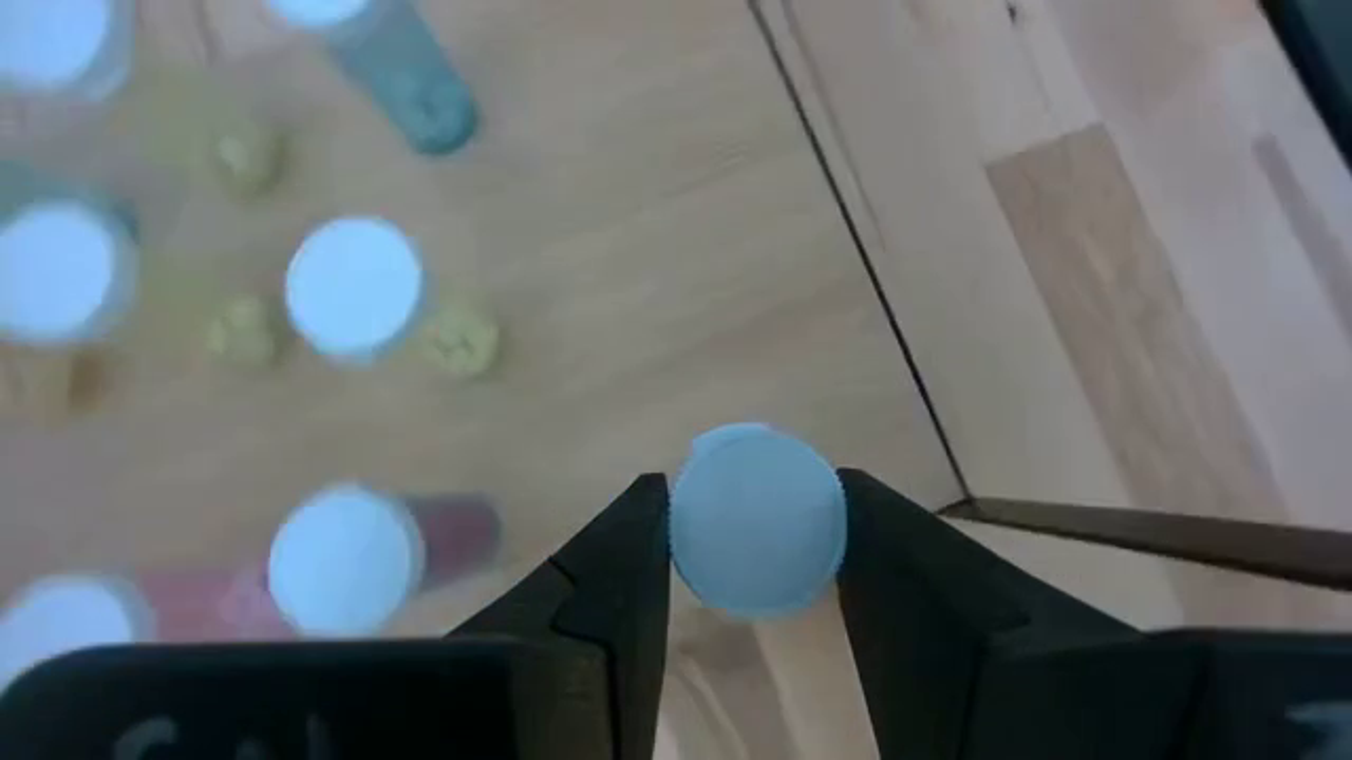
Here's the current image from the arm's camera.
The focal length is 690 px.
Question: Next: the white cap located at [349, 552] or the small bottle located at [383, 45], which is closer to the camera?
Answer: white cap

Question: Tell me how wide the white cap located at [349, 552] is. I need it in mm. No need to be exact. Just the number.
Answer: 28

